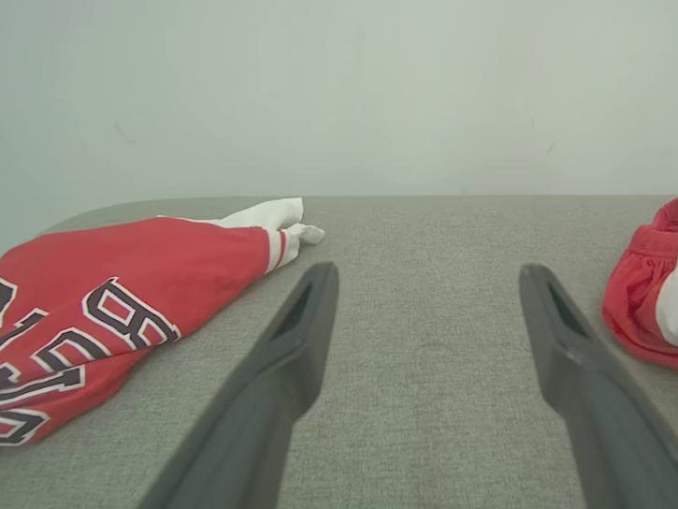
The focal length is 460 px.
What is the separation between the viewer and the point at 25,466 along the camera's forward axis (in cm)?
22.8

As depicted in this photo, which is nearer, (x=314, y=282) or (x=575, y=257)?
(x=314, y=282)

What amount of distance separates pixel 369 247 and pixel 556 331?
285 mm

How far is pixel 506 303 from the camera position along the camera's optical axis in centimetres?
28.5

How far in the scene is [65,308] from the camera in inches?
10.78

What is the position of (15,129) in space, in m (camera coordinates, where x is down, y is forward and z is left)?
(-0.167, 0.665, 0.429)

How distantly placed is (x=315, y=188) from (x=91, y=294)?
1.385 feet

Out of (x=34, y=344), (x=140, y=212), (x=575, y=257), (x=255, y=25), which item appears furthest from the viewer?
(x=255, y=25)

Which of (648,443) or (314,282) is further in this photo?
(314,282)

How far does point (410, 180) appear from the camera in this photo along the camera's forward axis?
2.142ft

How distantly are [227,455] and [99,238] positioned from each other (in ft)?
0.997

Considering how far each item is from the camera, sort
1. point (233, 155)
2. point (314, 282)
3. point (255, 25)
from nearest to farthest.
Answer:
point (314, 282)
point (255, 25)
point (233, 155)

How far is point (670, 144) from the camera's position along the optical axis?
0.593 meters

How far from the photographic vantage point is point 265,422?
0.233 ft

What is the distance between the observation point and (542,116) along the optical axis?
595mm

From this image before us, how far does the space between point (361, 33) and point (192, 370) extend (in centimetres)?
47.3

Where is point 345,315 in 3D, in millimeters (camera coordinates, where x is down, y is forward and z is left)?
(39, 291, -5)

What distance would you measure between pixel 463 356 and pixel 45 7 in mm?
649

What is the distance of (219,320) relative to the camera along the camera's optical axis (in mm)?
301

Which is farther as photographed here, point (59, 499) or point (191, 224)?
point (191, 224)

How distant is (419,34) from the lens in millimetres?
564

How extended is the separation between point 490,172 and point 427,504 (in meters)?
0.538

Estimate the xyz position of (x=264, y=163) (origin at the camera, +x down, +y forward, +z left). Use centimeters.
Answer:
(-12.8, 65.9, 10.1)
